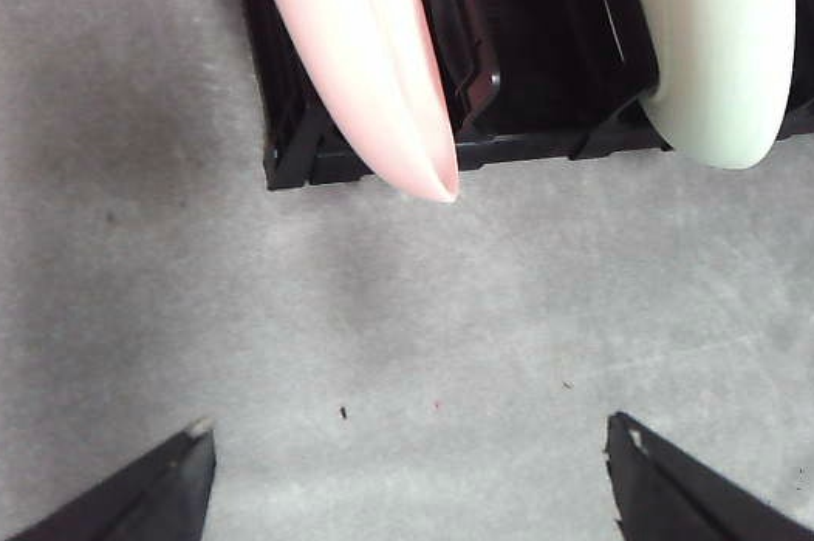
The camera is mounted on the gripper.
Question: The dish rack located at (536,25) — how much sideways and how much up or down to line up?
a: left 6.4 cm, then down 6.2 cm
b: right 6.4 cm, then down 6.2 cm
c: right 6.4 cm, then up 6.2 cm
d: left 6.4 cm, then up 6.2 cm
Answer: c: right 6.4 cm, then up 6.2 cm

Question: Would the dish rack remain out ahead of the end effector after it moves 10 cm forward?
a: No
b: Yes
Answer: b: Yes

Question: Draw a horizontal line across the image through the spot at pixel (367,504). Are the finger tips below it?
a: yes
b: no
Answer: b: no

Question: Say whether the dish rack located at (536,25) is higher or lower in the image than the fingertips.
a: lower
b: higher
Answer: b: higher

